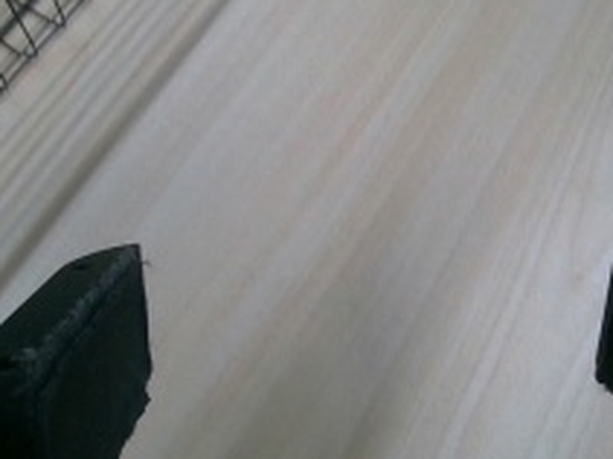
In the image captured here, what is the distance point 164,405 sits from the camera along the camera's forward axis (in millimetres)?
169

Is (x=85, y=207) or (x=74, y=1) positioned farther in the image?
(x=74, y=1)

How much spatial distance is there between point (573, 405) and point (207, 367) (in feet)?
0.345

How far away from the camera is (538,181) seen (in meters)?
0.200

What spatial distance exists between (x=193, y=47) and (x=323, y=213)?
0.069 metres

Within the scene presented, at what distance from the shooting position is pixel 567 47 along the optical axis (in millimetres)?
216

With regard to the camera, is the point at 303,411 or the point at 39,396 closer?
the point at 39,396

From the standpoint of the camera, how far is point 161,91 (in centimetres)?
19.8

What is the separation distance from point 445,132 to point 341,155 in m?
0.035

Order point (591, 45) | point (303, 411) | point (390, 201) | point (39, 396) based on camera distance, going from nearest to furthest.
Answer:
point (39, 396) < point (303, 411) < point (390, 201) < point (591, 45)

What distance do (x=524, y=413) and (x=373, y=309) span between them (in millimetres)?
52

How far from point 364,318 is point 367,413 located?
1.06 inches

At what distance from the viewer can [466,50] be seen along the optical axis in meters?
0.212

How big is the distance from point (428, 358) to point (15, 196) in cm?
12.8

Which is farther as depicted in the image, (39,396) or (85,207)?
(85,207)

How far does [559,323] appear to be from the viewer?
18.6 cm

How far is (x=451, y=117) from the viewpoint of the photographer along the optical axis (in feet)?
0.670

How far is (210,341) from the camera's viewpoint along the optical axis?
17.6cm

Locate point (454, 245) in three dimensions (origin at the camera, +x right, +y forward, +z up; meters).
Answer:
(0.045, 0.191, -0.005)

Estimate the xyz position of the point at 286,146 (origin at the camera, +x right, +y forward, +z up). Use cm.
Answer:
(-0.6, 19.6, 2.6)

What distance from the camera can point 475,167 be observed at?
200mm

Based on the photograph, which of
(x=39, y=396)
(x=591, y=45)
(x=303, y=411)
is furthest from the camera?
(x=591, y=45)

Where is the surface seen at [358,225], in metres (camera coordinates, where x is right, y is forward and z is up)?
(0.016, 0.190, 0.001)
